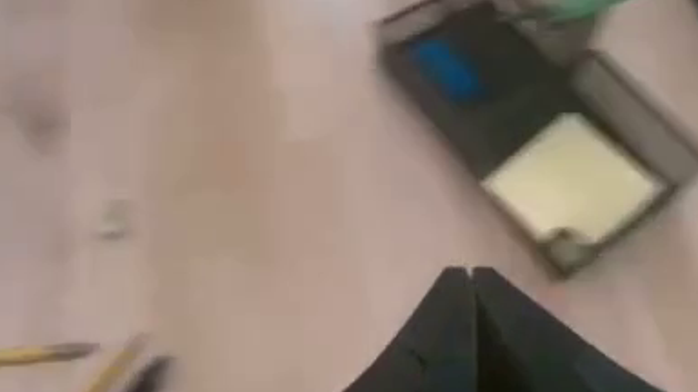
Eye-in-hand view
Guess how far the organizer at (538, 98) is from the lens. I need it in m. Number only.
0.381
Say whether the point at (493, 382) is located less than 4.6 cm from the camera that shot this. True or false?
False.
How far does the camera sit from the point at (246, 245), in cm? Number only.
37.1
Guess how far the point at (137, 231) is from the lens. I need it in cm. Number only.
37.9
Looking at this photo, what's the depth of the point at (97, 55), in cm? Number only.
44.4
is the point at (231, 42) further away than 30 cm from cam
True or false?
True.
